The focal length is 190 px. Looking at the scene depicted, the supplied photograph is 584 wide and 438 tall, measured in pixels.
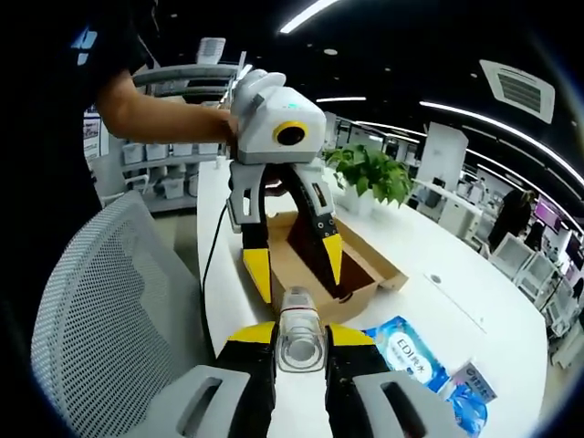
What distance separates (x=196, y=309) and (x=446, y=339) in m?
0.52

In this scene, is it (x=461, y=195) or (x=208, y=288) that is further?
(x=461, y=195)

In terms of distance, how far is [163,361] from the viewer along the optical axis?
14.5 centimetres

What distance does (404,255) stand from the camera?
57.5 centimetres

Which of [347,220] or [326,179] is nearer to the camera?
[347,220]

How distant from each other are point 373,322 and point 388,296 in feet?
0.32

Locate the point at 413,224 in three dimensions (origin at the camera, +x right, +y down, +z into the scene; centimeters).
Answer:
(57.5, -5.2, 86.3)

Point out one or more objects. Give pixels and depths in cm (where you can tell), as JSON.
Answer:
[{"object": "small box", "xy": [470, 373]}, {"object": "potted plant", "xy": [370, 173], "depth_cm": 68.0}, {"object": "white table", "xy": [447, 283], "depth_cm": 46.4}, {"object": "open brown shoe box", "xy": [366, 260]}]

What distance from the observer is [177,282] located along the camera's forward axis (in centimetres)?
27.4

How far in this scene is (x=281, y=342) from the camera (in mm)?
91

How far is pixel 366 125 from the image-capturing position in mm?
5445

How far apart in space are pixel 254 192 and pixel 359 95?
19.349 feet

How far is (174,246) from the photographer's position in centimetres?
154.6

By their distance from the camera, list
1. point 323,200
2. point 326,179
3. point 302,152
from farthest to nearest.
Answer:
point 326,179, point 323,200, point 302,152

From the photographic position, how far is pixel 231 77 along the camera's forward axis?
1.75 meters

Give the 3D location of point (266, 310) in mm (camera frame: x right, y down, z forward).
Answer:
(-61, 138, 326)

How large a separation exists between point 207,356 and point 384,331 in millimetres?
296

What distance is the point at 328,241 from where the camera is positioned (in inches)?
7.02
